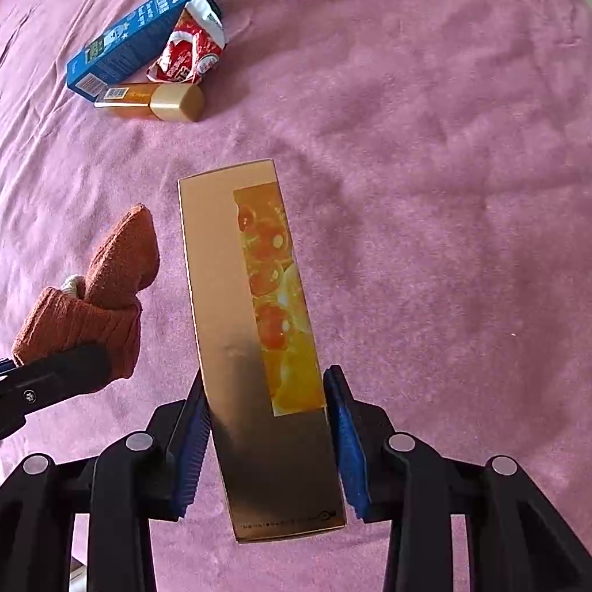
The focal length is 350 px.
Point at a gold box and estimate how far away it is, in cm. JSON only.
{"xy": [255, 343], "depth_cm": 10.2}
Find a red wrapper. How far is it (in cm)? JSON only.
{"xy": [191, 52], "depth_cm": 25.4}
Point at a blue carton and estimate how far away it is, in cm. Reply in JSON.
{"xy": [133, 42], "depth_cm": 27.0}
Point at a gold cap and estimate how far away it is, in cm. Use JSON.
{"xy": [175, 101], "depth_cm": 24.8}
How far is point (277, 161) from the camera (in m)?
0.240
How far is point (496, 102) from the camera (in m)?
0.190
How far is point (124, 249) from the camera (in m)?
0.130
